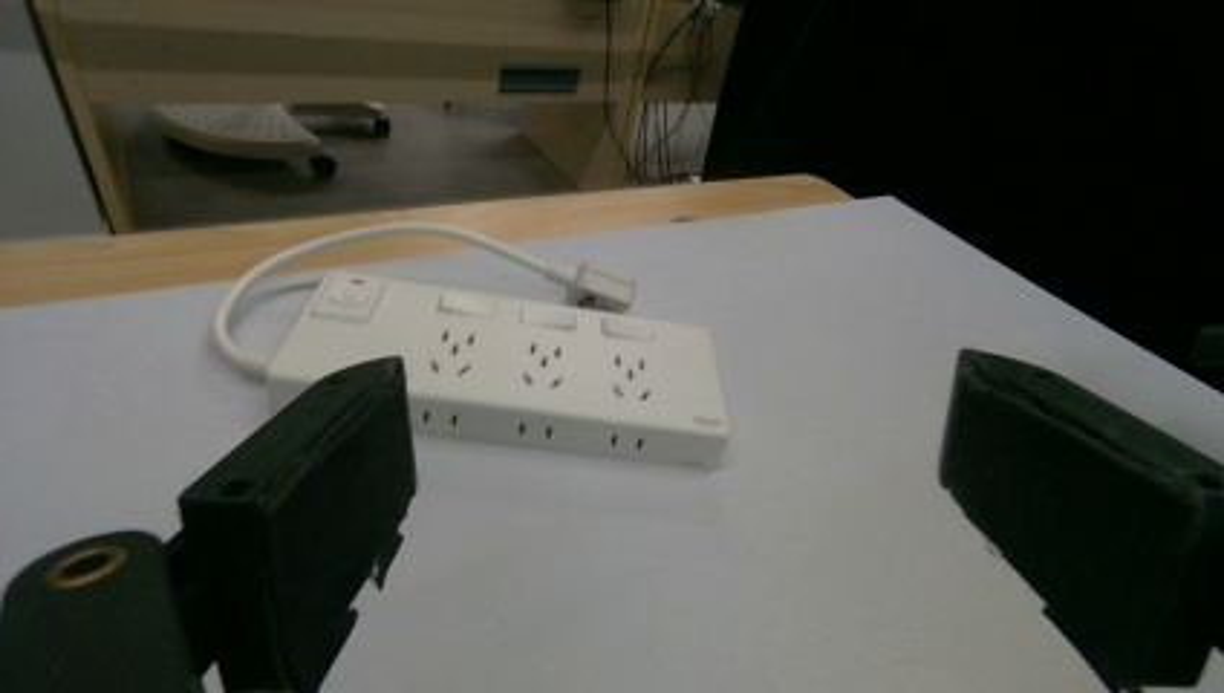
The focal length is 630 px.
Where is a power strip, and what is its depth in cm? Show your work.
Position in the image: (532, 373)
Edges: (290, 337), (724, 405)
Size in the image = sqrt((724 - 290)**2 + (405 - 337)**2) = 439 px
Real size ~ 21.0 cm
Depth = focal length * real size / size in the image = 630 * 21.0 / 439 = 30.1 cm
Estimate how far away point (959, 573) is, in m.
0.295
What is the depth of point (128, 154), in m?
1.593
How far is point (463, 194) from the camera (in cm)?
179.8
